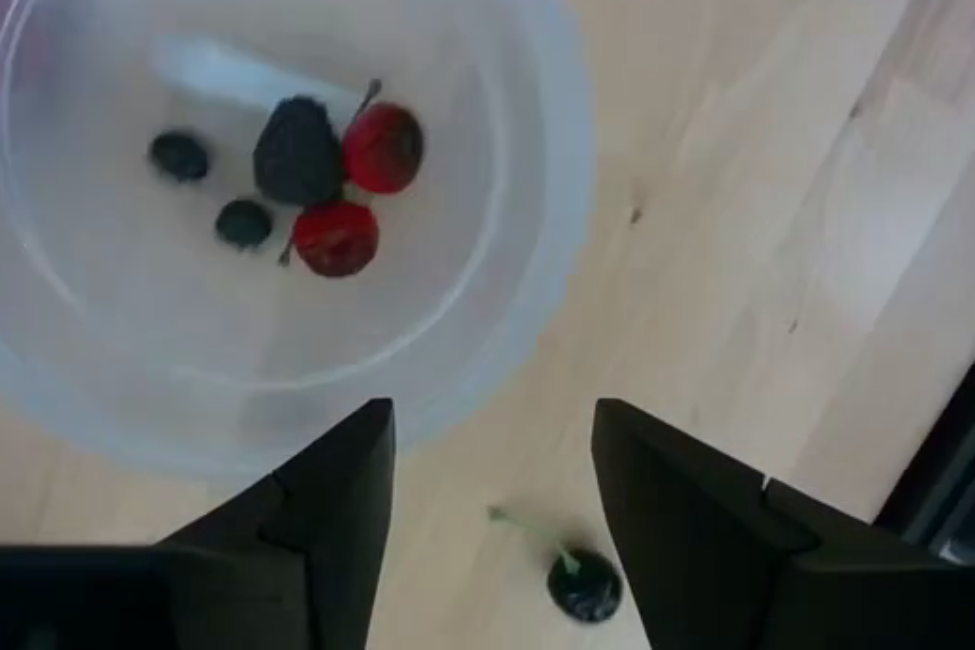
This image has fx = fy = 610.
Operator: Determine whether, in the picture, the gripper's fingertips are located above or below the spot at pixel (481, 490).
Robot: Above
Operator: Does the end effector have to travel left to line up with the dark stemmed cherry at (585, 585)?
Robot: No
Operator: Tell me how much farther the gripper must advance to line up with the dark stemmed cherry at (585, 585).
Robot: 7.1 centimetres
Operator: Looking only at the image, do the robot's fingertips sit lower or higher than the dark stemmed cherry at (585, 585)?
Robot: Higher
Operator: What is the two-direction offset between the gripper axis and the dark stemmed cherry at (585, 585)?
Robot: 4.7 centimetres to the right, 10.5 centimetres down
